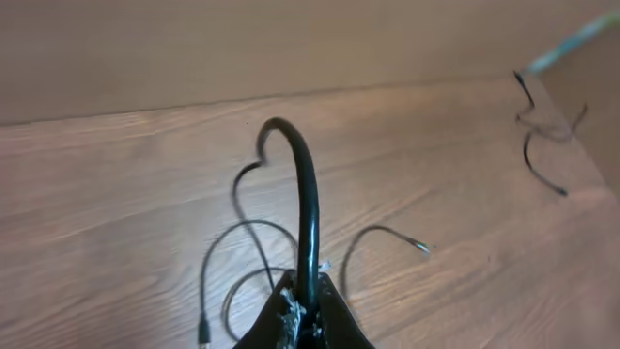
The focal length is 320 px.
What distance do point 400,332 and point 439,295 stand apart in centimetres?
10.5

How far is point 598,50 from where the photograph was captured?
84.9cm

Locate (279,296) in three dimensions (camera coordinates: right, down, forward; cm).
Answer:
(-0.7, 2.9, 7.5)

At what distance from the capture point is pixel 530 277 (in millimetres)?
646

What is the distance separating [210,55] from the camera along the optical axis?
450 millimetres

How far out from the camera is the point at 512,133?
821 millimetres

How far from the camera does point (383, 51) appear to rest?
1.959 ft

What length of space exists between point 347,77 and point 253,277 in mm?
417

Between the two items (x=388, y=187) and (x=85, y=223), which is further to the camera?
(x=388, y=187)

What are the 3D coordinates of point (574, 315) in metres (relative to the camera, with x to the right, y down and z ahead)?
(0.548, 0.292, 0.647)

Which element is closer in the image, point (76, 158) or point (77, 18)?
point (77, 18)

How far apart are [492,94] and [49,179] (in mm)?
983

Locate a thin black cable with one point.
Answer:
[308,194]

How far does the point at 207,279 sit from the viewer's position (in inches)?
17.31

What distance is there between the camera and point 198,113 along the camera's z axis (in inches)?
21.04

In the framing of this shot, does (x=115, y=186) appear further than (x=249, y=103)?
No

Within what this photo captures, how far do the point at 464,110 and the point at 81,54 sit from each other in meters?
0.781

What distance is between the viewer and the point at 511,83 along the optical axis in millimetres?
911
